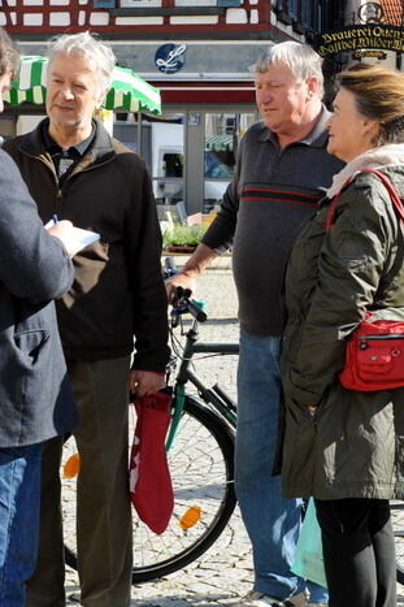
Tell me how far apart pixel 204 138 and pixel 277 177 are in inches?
828

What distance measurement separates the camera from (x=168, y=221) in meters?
19.7

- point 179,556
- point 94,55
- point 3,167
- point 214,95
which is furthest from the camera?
point 214,95

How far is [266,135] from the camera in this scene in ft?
13.2

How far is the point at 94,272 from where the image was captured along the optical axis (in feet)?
12.3

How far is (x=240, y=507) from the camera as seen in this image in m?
4.12

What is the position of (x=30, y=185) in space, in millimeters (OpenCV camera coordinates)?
(-541, -373, 3801)

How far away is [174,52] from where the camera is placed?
78.9 ft

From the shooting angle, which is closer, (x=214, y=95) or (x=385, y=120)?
(x=385, y=120)

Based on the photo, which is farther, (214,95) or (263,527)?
(214,95)

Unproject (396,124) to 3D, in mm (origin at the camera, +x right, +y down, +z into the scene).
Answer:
(541, -497, 3356)

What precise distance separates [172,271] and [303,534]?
3.84 ft

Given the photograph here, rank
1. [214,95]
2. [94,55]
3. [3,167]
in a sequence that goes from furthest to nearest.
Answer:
1. [214,95]
2. [94,55]
3. [3,167]

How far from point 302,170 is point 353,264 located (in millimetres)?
859

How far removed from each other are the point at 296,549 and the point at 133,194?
127cm

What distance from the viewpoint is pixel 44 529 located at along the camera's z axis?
3.98 m

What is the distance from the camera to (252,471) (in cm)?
406

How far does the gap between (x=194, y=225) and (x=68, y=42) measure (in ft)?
53.2

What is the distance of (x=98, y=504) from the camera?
3898 mm

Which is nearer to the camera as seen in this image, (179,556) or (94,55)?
(94,55)

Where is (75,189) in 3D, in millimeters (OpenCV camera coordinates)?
(-394, -357, 3766)

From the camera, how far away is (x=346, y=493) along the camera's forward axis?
321 centimetres

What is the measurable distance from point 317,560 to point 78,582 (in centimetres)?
104
